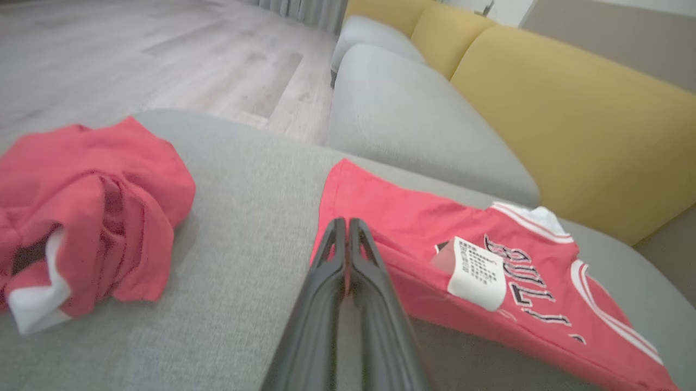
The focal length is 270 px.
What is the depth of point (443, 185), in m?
0.480
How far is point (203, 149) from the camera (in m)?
0.339
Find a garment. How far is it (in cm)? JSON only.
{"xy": [402, 216], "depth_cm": 34.1}
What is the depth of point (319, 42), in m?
2.568
